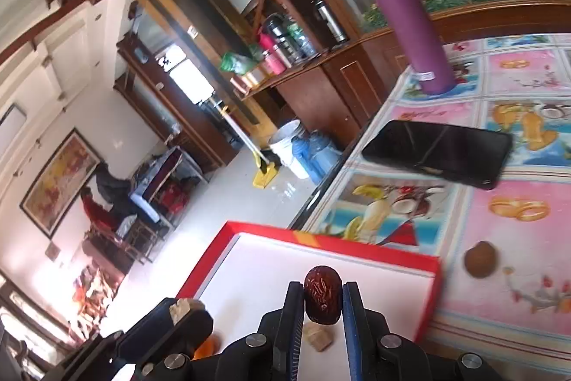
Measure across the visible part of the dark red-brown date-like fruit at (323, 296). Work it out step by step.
True span ≈ 2.9 cm
Endpoints: (322, 265), (324, 324)
Span in the image = √((324 - 322)² + (324 - 265)²) = 59 px
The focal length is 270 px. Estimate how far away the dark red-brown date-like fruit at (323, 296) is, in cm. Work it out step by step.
Distance from the camera = focal length · true span / span in the image = 270 · 2.9 / 59 = 13.3 cm
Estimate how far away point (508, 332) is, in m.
0.13
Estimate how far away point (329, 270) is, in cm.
12.8
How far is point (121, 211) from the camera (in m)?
2.98
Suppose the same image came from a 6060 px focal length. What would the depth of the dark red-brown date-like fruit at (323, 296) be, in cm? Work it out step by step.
Distance from the camera = focal length · true span / span in the image = 6060 · 2.9 / 59 = 297.9 cm
